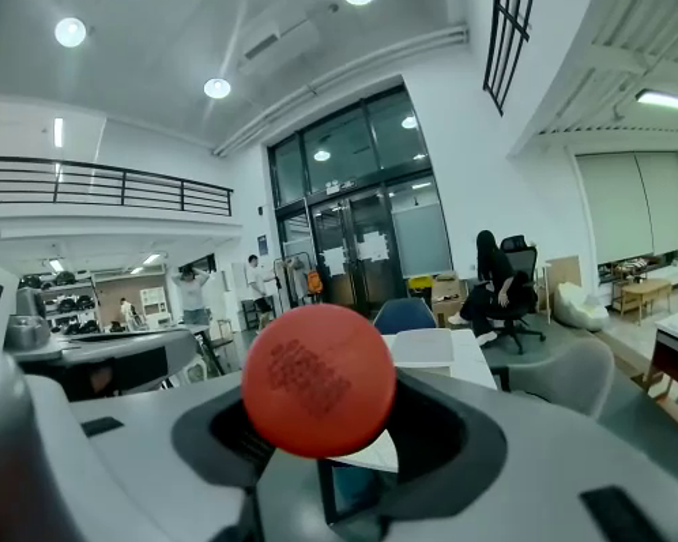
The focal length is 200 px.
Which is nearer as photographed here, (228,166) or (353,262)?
(353,262)

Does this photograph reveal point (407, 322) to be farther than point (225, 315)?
No

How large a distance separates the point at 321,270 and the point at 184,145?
4.381 m

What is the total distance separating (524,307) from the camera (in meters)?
1.525

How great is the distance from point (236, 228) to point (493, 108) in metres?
5.719

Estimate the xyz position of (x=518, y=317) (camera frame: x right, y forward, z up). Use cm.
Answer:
(167.5, 154.4, -44.7)

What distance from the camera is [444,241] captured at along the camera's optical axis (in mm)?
3172

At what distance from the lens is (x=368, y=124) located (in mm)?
3512

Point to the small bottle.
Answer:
(319, 380)

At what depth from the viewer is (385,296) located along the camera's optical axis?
3671 mm

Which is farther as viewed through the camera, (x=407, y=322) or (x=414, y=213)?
(x=414, y=213)

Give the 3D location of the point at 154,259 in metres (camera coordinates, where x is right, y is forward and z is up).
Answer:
(-5.163, 4.649, 0.308)

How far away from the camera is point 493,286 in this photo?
1871 mm

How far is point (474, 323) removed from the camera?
1952 millimetres

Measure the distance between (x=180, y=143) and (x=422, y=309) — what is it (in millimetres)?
5735

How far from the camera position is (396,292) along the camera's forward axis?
357.4 centimetres

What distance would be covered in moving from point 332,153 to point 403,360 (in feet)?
14.295

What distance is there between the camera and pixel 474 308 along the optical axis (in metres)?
1.936
